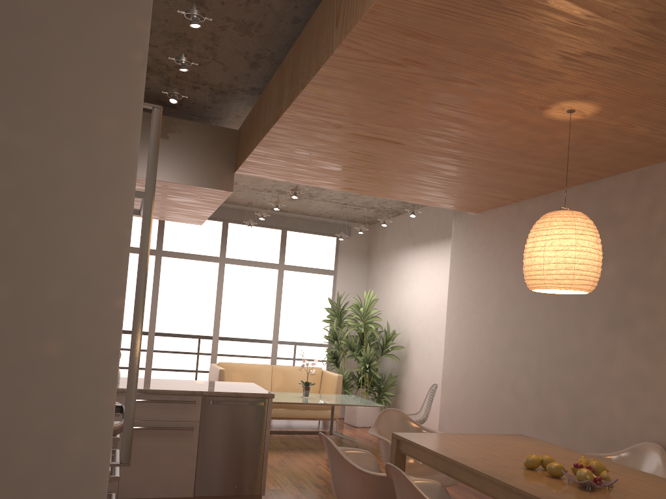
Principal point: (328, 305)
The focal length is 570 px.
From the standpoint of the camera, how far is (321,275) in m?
10.2

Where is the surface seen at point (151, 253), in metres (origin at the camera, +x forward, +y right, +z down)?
(9.18, -2.83, -0.82)

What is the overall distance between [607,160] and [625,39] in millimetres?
1753

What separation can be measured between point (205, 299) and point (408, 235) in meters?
3.47

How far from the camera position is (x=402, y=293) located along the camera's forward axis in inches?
358

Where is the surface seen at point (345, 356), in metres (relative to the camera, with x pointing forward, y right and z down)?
(10.31, 0.29, 0.92)

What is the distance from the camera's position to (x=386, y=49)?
271cm

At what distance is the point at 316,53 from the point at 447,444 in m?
2.35

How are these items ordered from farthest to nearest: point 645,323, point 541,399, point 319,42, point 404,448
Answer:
point 541,399, point 645,323, point 404,448, point 319,42

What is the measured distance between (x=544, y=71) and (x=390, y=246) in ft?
22.5

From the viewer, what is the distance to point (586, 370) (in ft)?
14.7

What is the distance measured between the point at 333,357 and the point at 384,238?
7.30 feet

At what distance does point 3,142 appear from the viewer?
860 mm

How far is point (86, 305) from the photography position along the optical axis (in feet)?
2.94

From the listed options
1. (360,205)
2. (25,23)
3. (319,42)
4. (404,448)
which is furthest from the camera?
(360,205)

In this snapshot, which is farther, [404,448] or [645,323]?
[645,323]

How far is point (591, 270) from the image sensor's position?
3.04 m

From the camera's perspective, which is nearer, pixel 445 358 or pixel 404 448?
pixel 404 448

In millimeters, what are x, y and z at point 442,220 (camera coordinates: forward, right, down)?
(8130, 1612, -1200)

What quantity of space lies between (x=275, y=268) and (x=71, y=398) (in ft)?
29.6

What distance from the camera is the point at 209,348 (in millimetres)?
9480

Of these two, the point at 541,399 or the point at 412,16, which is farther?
the point at 541,399

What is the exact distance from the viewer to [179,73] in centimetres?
459
